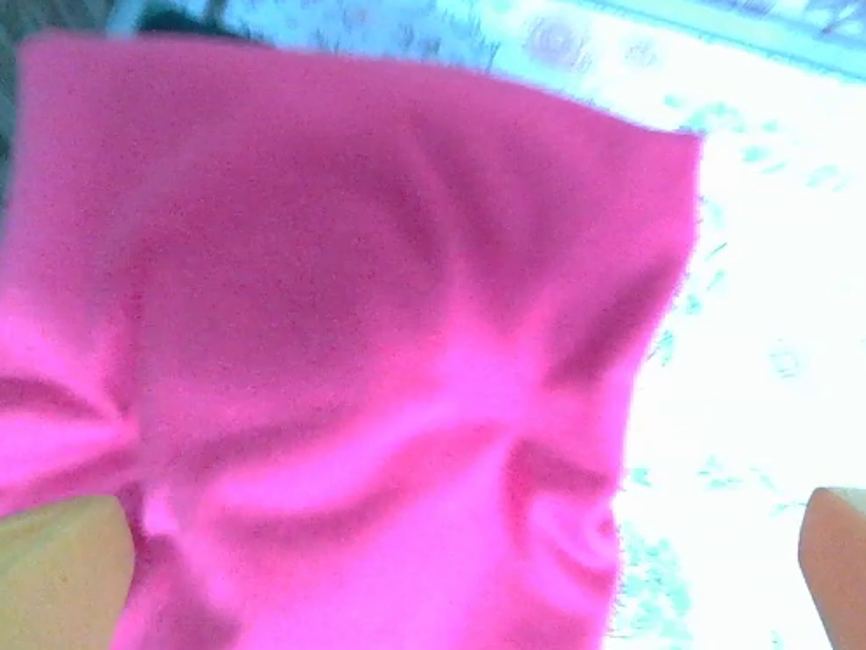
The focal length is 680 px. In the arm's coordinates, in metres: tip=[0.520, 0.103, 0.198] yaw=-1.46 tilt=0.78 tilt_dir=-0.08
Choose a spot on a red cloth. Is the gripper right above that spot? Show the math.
Red cloth: at (327, 308)
Where the gripper would land: (420, 512)
Gap right in the image ≈ -0.022 m
Gap up in the image ≈ 0.042 m
Image right, in the arm's axes = (cos(yaw), sin(yaw)) = (cos(-1.46), sin(-1.46)) = (0.111, -0.994)
Image up, in the arm's axes = (-sin(yaw), cos(yaw)) = (0.994, 0.111)
Move = gap right × image right + gap up × image up = -0.022 × (0.111, -0.994) + 0.042 × (0.994, 0.111) = (0.039, 0.027) m
Target = tip + move = (0.520, 0.103) + (0.039, 0.027) = (0.559, 0.130) m
Distance to move = √(0.039² + 0.027²) = 0.047 m
Lined up (within 0.02 m)? 0.047 ≥ 0.02, so no
